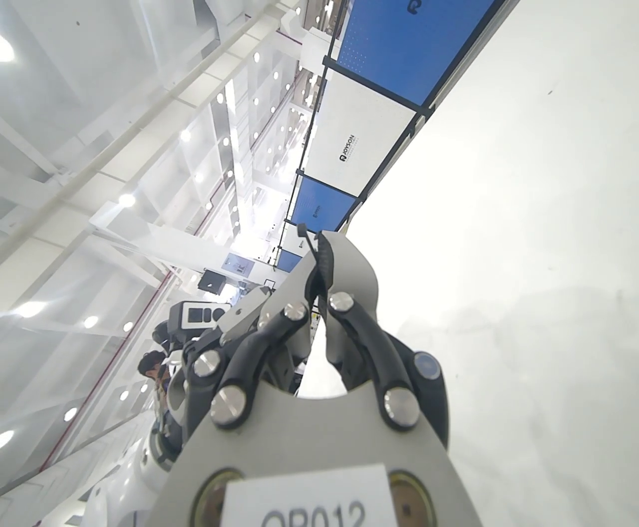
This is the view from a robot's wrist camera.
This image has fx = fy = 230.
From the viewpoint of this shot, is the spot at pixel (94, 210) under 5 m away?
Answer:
Yes.
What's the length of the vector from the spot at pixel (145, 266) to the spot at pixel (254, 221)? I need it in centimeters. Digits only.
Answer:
252.6
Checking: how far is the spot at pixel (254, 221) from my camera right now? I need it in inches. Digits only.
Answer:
235.0
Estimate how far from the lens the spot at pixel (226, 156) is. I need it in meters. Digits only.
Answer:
5.131
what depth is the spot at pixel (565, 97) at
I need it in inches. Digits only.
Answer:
6.6
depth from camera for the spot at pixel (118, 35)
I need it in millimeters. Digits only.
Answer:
2939
